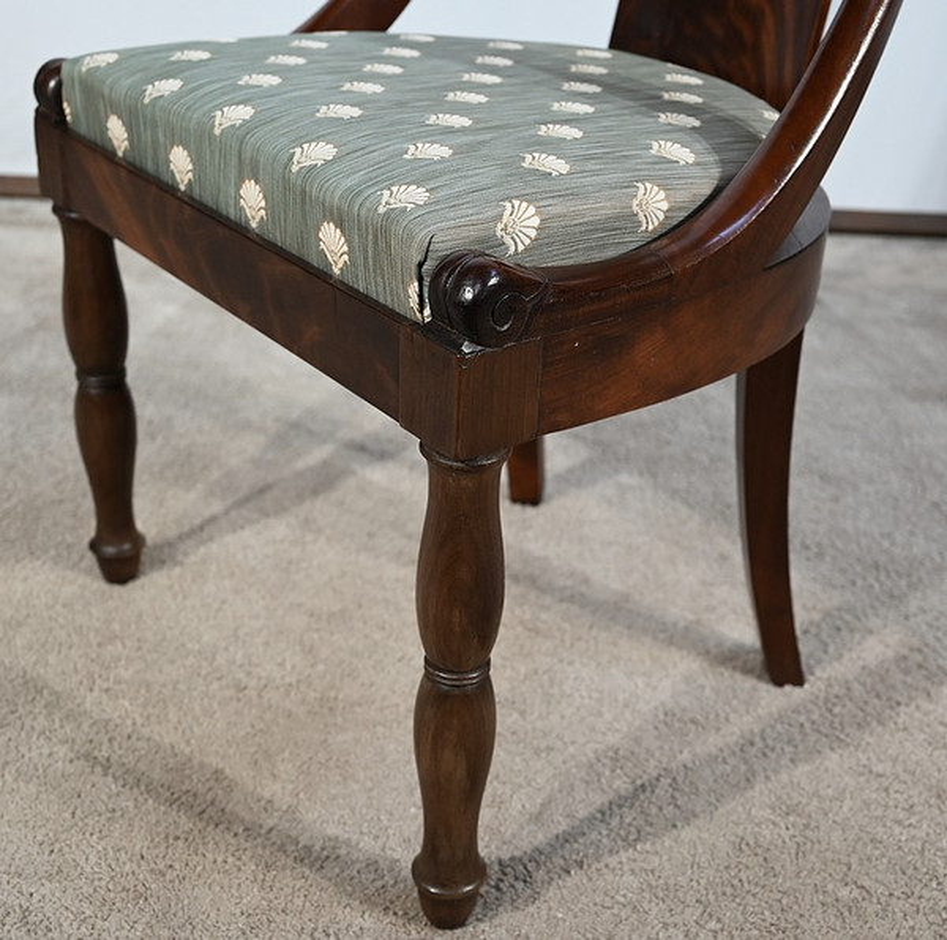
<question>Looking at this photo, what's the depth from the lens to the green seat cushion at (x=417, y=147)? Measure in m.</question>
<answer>about 1.354 meters</answer>
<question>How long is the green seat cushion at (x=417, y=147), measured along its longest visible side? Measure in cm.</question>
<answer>about 45.0 centimeters</answer>
